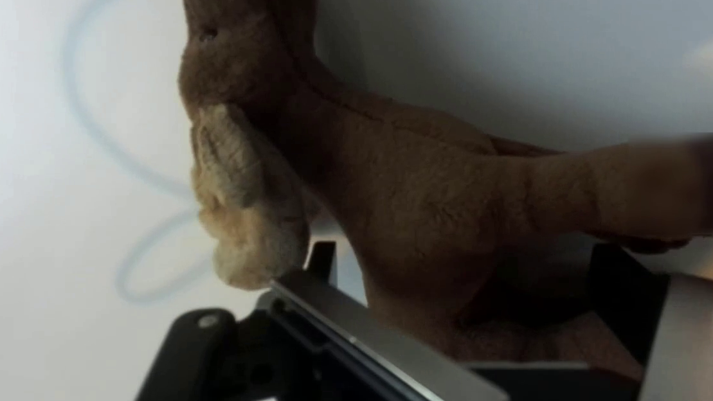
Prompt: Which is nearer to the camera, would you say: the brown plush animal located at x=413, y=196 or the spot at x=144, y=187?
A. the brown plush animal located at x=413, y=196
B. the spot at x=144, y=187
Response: A

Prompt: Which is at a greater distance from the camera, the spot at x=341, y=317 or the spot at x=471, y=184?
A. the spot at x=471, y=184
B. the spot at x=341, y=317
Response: A

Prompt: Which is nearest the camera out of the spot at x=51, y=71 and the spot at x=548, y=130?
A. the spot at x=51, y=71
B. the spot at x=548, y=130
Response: B

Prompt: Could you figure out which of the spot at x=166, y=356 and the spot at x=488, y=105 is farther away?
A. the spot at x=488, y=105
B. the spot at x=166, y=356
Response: A

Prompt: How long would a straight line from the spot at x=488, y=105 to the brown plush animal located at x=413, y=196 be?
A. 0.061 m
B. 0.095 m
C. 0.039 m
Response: A

